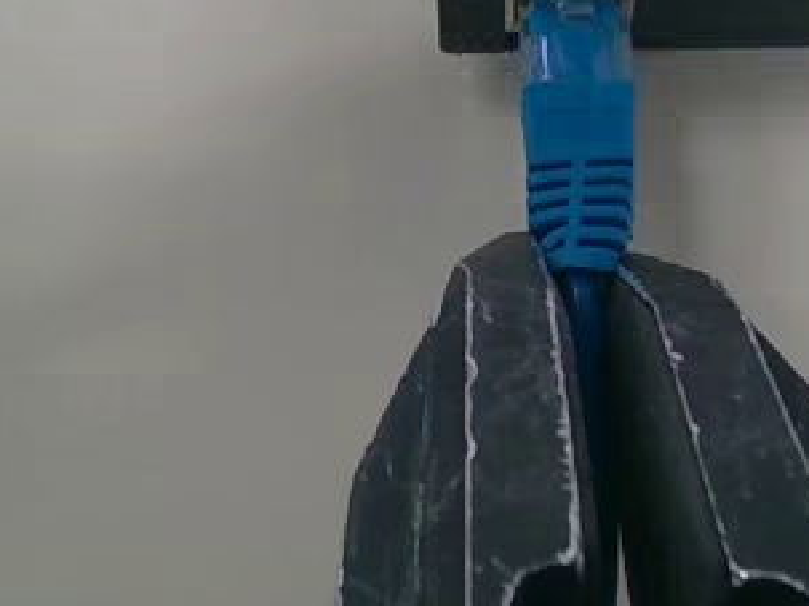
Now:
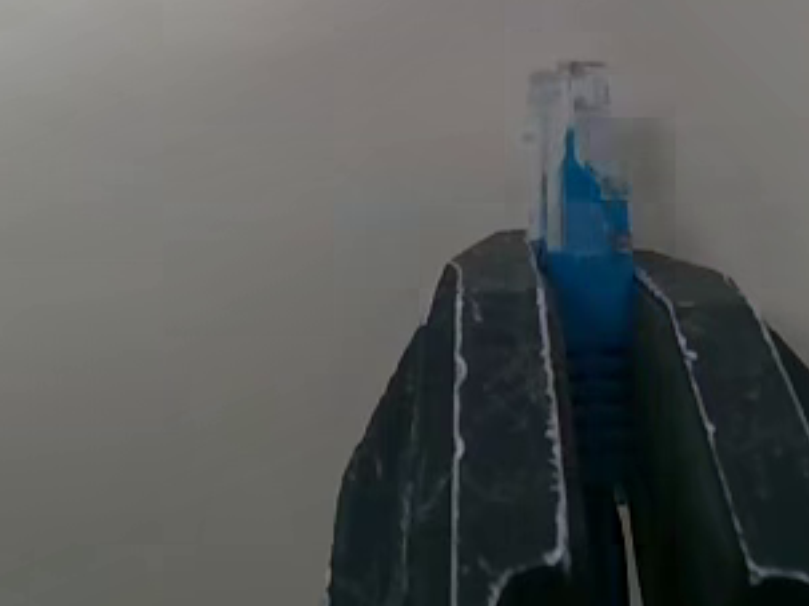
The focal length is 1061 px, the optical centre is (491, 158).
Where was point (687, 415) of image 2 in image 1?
on the gripper
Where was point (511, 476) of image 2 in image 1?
on the gripper
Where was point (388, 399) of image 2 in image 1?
on the gripper
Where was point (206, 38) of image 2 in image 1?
out of view
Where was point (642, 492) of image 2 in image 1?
on the gripper
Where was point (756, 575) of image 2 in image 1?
on the gripper
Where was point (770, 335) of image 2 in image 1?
on the gripper
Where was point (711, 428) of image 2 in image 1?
on the gripper
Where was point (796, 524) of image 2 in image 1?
on the gripper
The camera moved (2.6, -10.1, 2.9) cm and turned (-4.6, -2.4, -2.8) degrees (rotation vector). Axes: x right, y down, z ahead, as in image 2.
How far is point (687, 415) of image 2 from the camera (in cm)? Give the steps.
Same point in image 1: it moves with the camera, so can't triangulate
Depth ≈ 6.8 cm
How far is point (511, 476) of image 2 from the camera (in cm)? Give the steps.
Same point in image 1: it moves with the camera, so can't triangulate
Depth ≈ 6.2 cm
